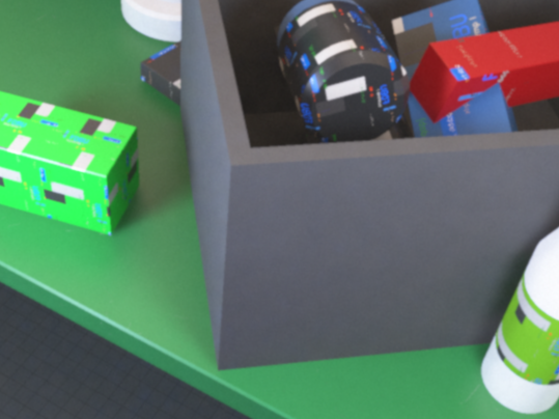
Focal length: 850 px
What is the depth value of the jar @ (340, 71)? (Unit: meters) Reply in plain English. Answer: Around 0.552m.
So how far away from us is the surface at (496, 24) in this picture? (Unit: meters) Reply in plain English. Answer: 0.817m or so.
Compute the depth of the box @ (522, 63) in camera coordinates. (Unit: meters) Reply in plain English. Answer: That's 0.603m.
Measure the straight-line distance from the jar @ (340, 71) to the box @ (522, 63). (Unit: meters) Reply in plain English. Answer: approx 0.142m
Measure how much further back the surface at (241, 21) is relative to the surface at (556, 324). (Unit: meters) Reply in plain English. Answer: 0.191m farther.
